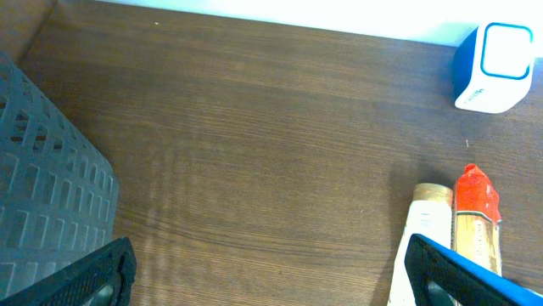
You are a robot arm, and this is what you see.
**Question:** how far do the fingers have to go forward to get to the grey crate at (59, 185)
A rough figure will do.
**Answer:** 15 cm.

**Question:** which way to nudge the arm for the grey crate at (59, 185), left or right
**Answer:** Left.

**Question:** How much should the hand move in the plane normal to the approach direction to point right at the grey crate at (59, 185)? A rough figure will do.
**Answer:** 21 cm to the left and 7 cm down.

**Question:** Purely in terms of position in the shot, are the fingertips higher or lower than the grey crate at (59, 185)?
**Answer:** Lower.

